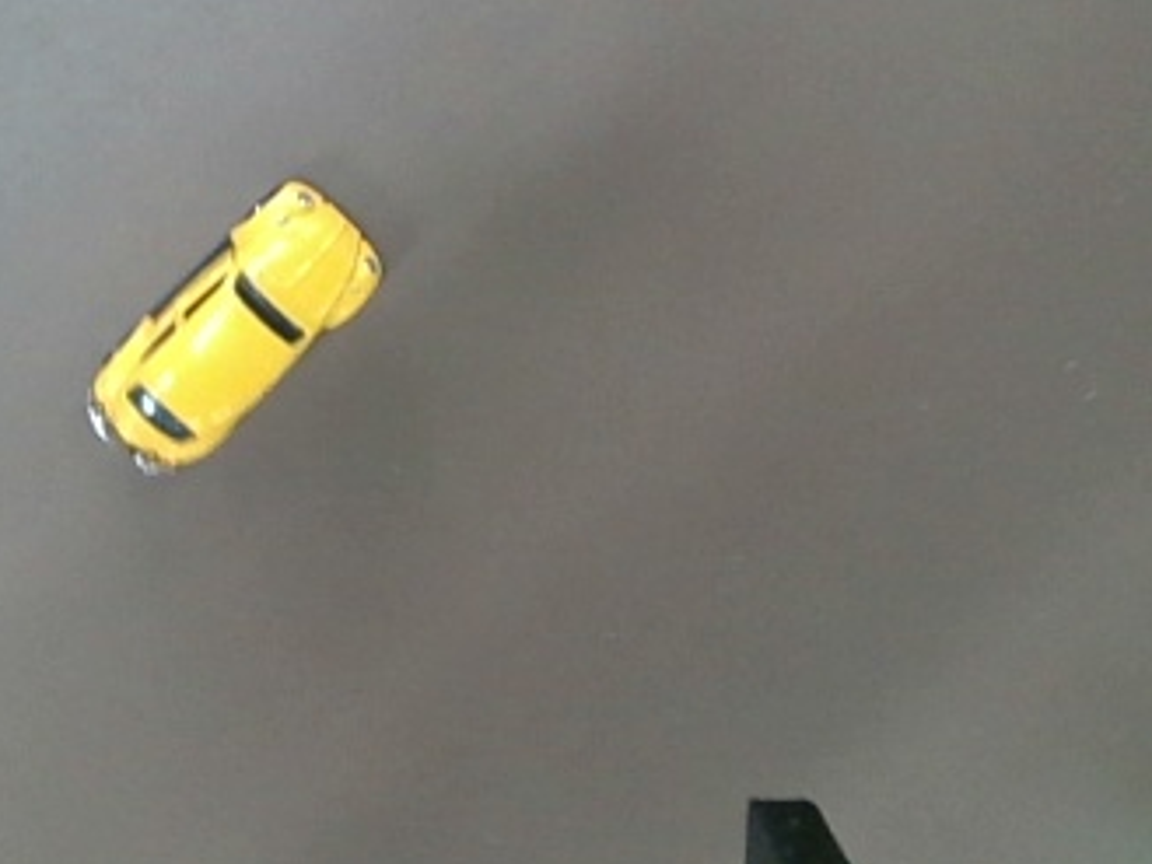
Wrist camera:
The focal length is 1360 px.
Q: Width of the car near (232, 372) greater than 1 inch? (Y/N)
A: Y
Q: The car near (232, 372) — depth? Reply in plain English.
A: Seen from the camera, the car near (232, 372) lies at a depth of 44.3 centimetres.
